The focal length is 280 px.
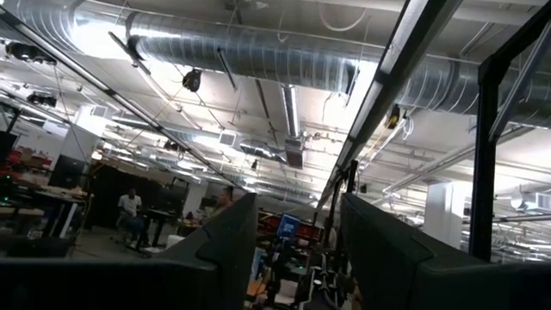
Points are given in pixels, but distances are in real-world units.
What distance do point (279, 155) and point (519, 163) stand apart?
3754 millimetres

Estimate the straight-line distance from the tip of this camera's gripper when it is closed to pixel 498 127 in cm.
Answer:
83.6

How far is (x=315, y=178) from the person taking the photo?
231.13 inches

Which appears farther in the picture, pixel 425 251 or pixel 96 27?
pixel 96 27

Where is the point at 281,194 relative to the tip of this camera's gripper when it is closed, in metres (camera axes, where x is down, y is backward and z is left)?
(0.740, -5.646, -0.088)

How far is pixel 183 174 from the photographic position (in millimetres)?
5695

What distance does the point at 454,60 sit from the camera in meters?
2.248

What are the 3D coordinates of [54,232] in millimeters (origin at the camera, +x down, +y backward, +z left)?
(957, -3524, 2850)

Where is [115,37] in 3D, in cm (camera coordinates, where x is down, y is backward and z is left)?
(-108.8, -250.2, 146.5)

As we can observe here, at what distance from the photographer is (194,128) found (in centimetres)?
565.9

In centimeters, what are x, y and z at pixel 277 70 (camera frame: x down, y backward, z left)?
(-75.1, -240.1, -0.4)

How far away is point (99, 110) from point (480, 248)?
239.63 inches

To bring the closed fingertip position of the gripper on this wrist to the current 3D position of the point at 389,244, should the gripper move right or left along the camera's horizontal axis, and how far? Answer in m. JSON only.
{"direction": "right", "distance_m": 0.018}

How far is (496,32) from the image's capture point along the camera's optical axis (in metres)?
2.144

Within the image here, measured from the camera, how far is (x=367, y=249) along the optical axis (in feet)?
0.263

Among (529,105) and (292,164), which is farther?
(292,164)

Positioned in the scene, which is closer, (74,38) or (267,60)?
(267,60)

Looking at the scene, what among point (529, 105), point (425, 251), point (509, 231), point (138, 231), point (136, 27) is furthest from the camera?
point (138, 231)

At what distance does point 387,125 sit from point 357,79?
59.89 inches

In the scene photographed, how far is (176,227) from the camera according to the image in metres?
5.430

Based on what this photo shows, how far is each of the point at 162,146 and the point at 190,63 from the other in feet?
11.570

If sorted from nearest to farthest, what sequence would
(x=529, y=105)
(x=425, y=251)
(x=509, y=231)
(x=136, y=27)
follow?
(x=425, y=251), (x=529, y=105), (x=136, y=27), (x=509, y=231)

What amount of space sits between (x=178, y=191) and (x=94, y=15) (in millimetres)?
3726

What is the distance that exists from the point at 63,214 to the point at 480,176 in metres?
4.494

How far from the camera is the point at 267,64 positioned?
2370mm

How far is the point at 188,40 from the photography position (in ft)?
7.766

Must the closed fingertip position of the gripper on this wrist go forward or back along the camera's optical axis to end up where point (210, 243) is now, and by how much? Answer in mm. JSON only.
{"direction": "back", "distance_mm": 45}
